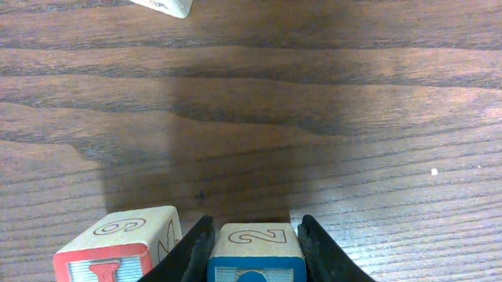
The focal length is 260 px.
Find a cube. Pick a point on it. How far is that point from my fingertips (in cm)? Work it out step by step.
Where the fingertips would meet: at (250, 231), depth ≈ 9.5 cm
Cube: at (256, 254), depth ≈ 7.8 cm
Ahead = object depth - fingertip depth = 7.8 - 9.5 = -1.7 cm
Right of the fingertips ≈ 0.2 cm
Down from the fingertips ≈ 0.1 cm
Straight-line distance = √(ahead² + right² + down²) = √((-1.7)² + 0.2² + 0.1²) = 1.7 cm
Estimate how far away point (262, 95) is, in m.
0.101
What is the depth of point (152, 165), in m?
0.104
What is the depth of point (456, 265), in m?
0.111
